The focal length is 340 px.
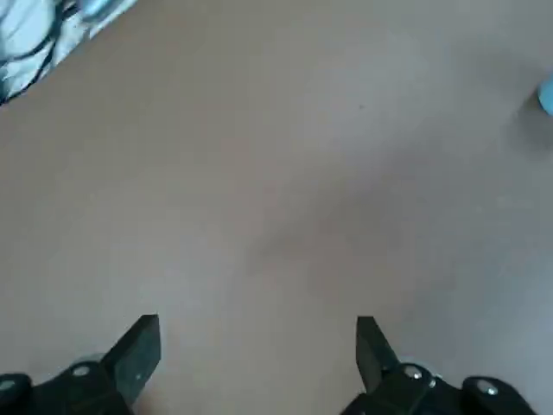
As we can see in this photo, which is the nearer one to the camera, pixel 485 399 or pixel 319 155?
pixel 485 399

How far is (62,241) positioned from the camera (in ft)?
1.358

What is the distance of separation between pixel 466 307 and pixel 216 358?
328 millimetres

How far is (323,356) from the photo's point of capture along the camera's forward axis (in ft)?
1.387

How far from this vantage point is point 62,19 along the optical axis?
411mm

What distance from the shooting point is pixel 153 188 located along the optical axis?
1.385 ft

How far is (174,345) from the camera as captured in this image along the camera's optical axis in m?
0.415

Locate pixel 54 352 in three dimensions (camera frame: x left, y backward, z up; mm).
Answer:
(275, -407, -172)

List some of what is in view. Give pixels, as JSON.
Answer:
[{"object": "cup", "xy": [546, 94]}]

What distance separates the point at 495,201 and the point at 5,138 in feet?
2.089

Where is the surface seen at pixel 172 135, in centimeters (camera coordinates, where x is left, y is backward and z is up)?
(13.5, -42.6, 9.8)

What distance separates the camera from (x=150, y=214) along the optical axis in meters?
0.421

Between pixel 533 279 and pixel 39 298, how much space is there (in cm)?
63.4

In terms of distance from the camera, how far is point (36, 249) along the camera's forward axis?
16.22 inches

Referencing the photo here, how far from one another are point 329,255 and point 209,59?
297 millimetres

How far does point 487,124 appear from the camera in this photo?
448 millimetres

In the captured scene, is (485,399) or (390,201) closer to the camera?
(485,399)

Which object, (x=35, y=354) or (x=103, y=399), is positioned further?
(x=35, y=354)
